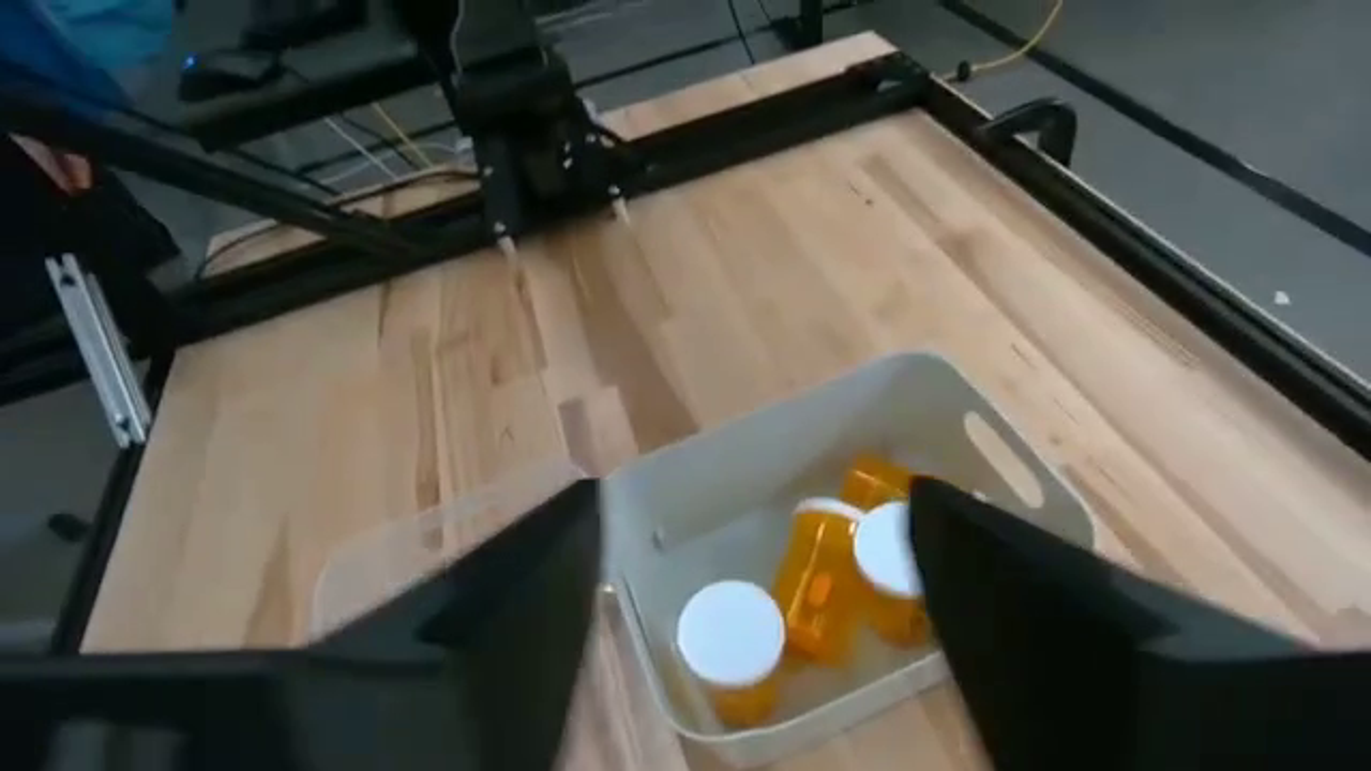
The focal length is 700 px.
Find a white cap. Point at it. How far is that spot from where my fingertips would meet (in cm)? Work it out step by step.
Where the fingertips would meet: at (768, 506), depth ≈ 10.9 cm
White cap: at (731, 624), depth ≈ 28.7 cm
Forward = object depth - fingertip depth = 28.7 - 10.9 = 17.8 cm
Right of the fingertips ≈ 0.2 cm
Down from the fingertips ≈ 7.9 cm
Distance = √(forward² + right² + down²) = √(17.8² + 0.2² + 7.9²) = 19.5 cm
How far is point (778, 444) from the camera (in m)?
0.38
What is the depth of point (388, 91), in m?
0.87
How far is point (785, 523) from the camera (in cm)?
39.4
